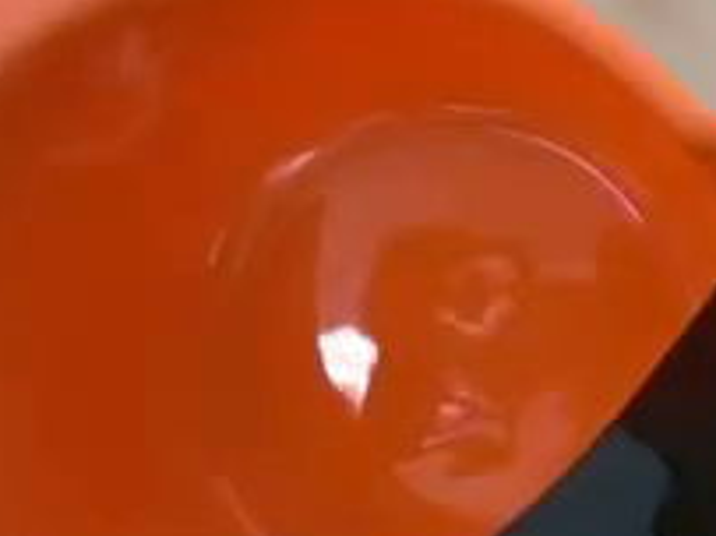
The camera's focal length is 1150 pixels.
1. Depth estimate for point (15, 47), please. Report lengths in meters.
Point (15, 47) sits about 0.099 meters away.
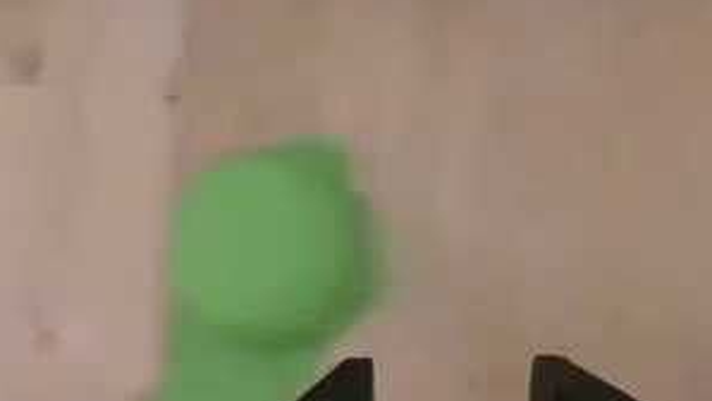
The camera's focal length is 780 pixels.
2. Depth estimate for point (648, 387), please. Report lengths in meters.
Point (648, 387) sits about 0.213 meters away.
